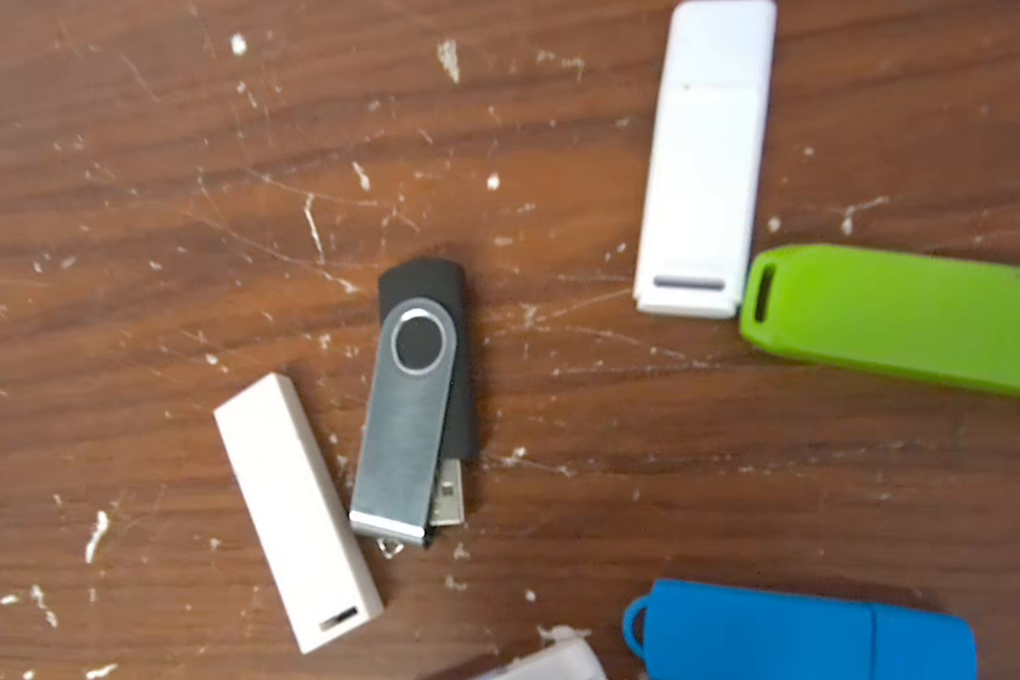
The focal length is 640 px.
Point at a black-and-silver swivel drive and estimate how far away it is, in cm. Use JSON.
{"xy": [412, 404], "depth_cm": 13.6}
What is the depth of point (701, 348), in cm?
13.1
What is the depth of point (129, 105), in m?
0.184
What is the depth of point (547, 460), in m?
0.138
